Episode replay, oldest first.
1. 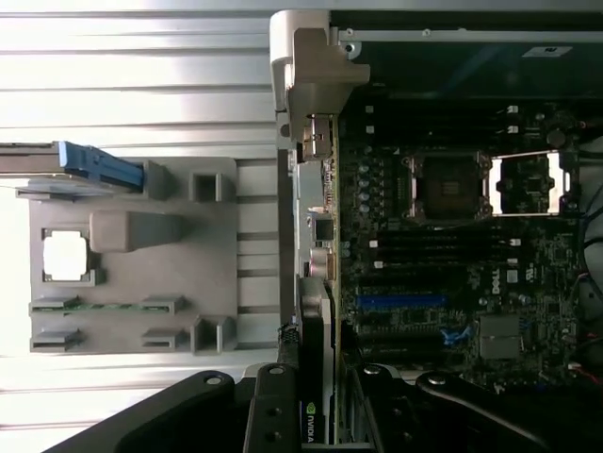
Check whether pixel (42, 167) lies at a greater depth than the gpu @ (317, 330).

Yes

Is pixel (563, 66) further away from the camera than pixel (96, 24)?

No

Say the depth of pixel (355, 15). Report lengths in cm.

23.2cm

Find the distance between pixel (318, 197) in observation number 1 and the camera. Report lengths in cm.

23.6cm

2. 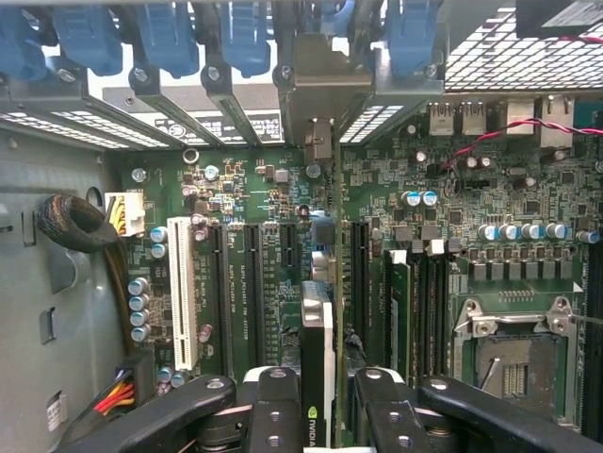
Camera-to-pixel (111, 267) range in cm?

20.7cm

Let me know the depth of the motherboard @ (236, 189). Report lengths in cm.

21.4cm

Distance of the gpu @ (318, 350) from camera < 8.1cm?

No

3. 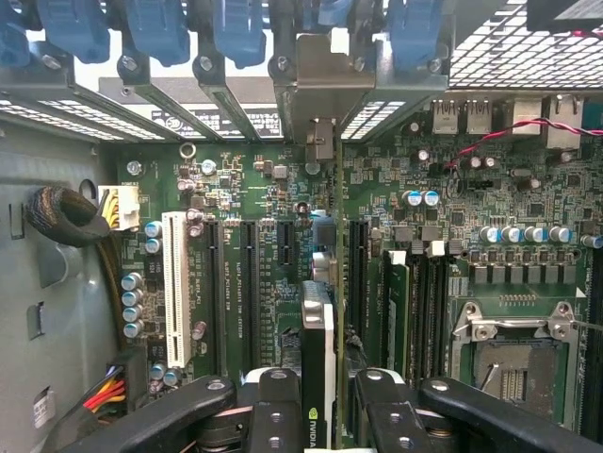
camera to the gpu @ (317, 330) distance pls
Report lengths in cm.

11.7cm

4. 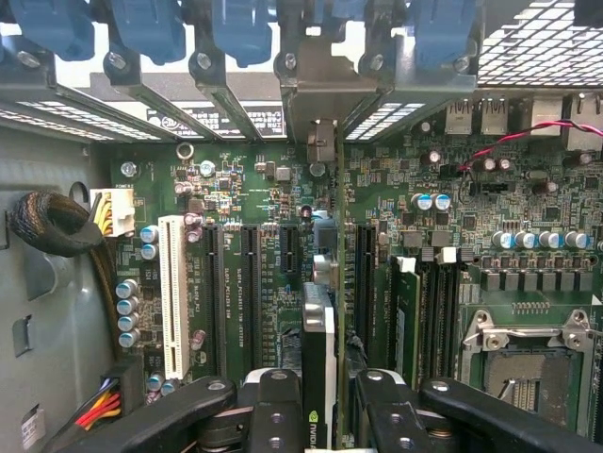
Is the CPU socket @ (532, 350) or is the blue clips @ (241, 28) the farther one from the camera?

The CPU socket

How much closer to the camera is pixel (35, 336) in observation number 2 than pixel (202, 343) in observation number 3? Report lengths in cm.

6.6cm

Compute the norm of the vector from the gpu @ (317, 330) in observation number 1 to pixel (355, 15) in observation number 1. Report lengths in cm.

19.9cm

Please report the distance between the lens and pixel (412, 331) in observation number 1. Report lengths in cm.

39.2cm

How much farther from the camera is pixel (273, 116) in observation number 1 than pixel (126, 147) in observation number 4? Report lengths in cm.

20.6cm

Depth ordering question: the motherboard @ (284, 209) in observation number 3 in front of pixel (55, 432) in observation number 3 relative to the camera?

No

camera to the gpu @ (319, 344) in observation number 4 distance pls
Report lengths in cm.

13.4cm

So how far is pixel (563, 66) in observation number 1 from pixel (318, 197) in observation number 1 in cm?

24.5cm

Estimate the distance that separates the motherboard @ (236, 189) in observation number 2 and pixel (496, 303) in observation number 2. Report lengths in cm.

17.0cm

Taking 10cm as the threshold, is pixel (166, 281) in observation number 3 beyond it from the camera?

Yes

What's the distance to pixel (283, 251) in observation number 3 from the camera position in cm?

20.9cm

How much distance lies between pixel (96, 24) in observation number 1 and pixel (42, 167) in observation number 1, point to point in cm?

23.9cm

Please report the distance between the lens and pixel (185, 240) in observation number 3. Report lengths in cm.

20.7cm

